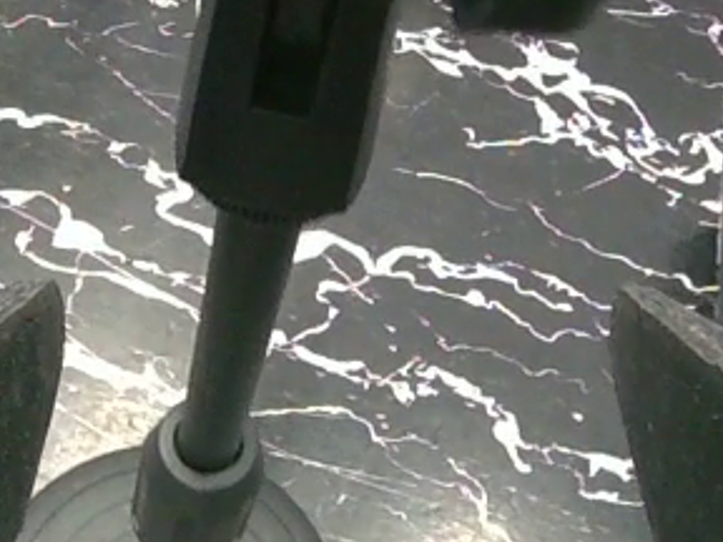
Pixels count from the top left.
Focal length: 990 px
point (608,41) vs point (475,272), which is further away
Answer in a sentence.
Depth comparison of point (608,41) and point (475,272): the farther is point (608,41).
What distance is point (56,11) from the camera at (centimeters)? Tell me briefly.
The distance between the lens and point (56,11) is 42.7 cm.
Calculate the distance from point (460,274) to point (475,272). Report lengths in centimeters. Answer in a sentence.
The vector from point (460,274) to point (475,272) has a length of 0.7 cm.
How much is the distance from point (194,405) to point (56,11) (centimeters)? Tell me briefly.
The estimated distance from point (56,11) to point (194,405) is 31.6 cm.
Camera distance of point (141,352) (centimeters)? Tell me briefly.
Judging by eye, point (141,352) is 35.1 cm from the camera.
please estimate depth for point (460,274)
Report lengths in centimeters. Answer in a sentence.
From where the picture was taken, point (460,274) is about 40.1 cm away.
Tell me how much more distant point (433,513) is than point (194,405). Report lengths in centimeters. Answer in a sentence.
Point (433,513) is more remote from the camera than point (194,405) by 18.1 cm.
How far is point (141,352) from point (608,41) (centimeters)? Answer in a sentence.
In the real scene, point (141,352) and point (608,41) are separated by 29.2 cm, point to point.
